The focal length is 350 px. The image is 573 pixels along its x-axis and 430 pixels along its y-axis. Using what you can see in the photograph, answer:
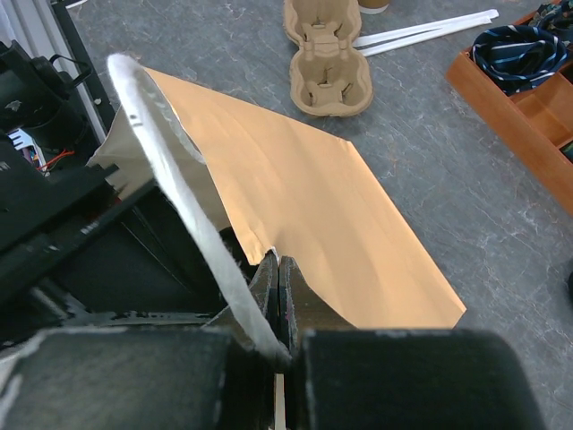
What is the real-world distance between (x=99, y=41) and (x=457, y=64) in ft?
1.72

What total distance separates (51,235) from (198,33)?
0.50m

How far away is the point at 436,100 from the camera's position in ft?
1.62

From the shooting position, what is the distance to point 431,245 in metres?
0.43

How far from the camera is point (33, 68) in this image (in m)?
0.35

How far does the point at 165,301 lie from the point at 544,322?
0.44 metres

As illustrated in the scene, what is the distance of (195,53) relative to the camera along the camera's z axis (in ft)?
1.71

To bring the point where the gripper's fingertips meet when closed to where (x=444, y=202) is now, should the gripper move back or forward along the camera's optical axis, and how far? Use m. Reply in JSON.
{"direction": "forward", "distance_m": 0.298}

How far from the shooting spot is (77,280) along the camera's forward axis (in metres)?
0.12

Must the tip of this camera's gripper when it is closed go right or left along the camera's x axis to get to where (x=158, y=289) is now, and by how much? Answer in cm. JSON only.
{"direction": "left", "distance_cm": 4.9}

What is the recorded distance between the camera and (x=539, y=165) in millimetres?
443

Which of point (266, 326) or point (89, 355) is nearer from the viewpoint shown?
point (89, 355)

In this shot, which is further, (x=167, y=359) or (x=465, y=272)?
(x=465, y=272)

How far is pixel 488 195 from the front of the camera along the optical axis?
1.474 feet

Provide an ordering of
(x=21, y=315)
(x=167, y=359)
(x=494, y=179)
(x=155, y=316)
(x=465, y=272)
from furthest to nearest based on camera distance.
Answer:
(x=494, y=179)
(x=465, y=272)
(x=155, y=316)
(x=21, y=315)
(x=167, y=359)

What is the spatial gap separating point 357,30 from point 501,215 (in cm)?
30.8

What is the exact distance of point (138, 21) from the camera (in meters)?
0.54

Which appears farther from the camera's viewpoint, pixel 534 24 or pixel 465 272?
pixel 534 24

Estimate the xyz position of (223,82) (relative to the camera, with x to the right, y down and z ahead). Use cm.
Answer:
(-8.9, -19.2, 50.4)

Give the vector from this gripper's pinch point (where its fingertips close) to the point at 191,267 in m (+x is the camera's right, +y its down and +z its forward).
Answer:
(-0.039, 0.002, 0.003)

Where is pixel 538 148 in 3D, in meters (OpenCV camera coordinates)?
(0.317, -0.084, 0.433)

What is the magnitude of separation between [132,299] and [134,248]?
0.066 feet

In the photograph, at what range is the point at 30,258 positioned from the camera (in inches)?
4.33

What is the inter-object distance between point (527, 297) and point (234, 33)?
53.8 cm

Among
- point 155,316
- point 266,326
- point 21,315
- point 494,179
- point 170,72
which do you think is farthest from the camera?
point 170,72

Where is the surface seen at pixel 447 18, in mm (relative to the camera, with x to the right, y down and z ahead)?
(254, -308, 541)

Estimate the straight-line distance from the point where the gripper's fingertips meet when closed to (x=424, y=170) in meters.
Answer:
0.37
